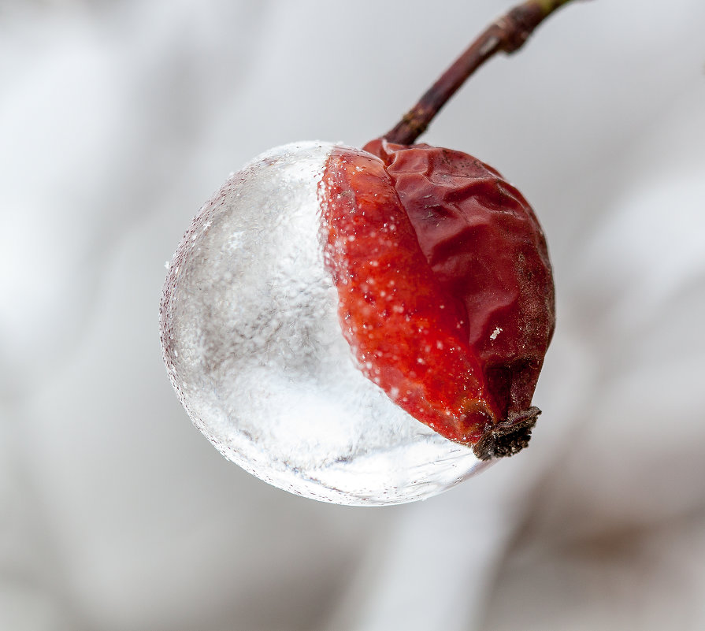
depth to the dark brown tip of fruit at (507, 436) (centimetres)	5.2
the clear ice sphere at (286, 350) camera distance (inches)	2.0
